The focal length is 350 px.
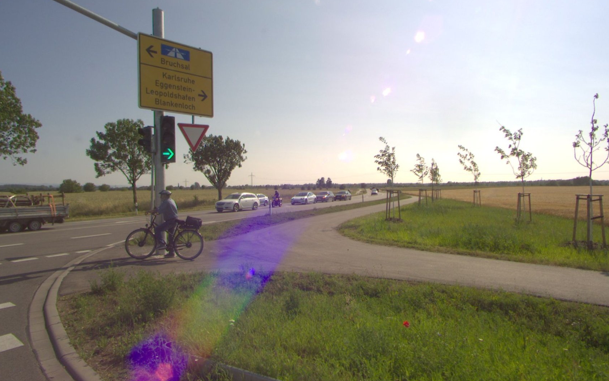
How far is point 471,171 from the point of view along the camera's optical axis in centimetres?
3591

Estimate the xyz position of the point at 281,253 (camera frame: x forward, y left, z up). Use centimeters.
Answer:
(987, 65, -171)

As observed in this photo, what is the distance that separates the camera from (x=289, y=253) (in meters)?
10.1

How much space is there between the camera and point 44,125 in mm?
29543

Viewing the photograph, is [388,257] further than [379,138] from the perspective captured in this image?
No

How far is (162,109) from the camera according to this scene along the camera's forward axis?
8.77m

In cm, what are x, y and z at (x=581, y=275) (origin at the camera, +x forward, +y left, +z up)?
(804, -617, -182)

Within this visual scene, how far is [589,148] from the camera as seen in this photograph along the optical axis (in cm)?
1277

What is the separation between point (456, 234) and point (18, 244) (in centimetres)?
1530

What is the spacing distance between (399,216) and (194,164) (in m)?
31.6

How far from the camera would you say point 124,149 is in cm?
4035

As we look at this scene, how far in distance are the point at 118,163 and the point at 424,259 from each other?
34611mm

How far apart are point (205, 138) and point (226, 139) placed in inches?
1577

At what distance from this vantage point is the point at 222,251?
991 centimetres

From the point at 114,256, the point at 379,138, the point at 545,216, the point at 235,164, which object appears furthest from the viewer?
the point at 235,164

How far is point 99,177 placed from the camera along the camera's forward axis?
119 ft

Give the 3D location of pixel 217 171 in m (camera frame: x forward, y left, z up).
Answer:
(46.84, 11.64, 2.49)

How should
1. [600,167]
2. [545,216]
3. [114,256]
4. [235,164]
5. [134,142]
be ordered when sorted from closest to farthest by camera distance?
1. [114,256]
2. [600,167]
3. [545,216]
4. [134,142]
5. [235,164]

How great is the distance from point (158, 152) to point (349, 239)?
7.48 m

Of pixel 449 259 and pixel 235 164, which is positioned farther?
pixel 235 164

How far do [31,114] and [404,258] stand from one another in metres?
32.1

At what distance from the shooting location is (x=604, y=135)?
39.4 ft

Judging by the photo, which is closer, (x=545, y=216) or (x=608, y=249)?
(x=608, y=249)
